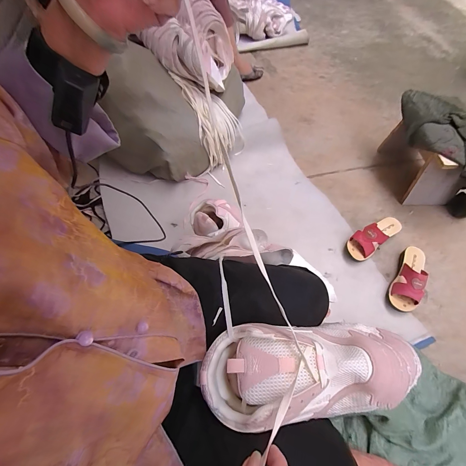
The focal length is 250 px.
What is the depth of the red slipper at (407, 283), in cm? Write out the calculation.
Edge pixels: (420, 249), (397, 310)
Real span across the view: about 20.5 cm
Apparent span = sqrt((420 - 397)^2 + (310 - 249)^2) = 65 px
Distance = focal length * real span / apparent span = 250 * 20.5 / 65 = 78.8 cm
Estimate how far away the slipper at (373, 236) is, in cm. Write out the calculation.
Edge pixels: (350, 256), (394, 218)
Real span across the view: about 20.1 cm
Apparent span = sqrt((394 - 350)^2 + (256 - 218)^2) = 58 px
Distance = focal length * real span / apparent span = 250 * 20.1 / 58 = 86.6 cm
